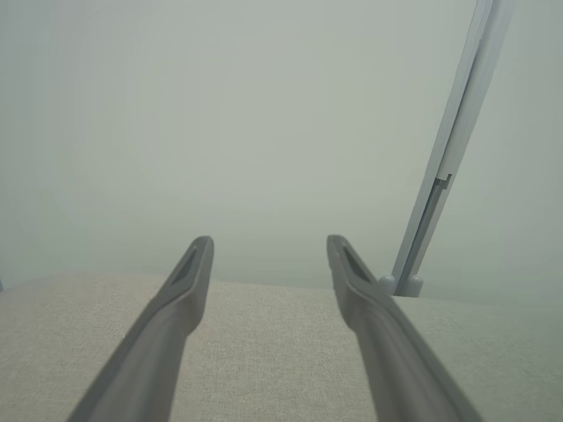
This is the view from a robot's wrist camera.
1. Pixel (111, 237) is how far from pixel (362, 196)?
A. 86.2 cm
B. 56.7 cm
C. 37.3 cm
B.
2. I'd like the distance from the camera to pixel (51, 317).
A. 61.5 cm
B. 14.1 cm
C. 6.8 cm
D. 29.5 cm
D.
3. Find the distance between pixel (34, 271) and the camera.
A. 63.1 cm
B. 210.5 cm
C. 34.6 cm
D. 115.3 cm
A.
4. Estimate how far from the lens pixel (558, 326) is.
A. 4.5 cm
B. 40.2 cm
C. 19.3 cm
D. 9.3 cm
B.
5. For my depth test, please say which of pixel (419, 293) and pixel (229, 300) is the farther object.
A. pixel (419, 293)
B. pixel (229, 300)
A.
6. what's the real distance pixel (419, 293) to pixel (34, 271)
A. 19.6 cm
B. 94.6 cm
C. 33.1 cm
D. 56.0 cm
B.
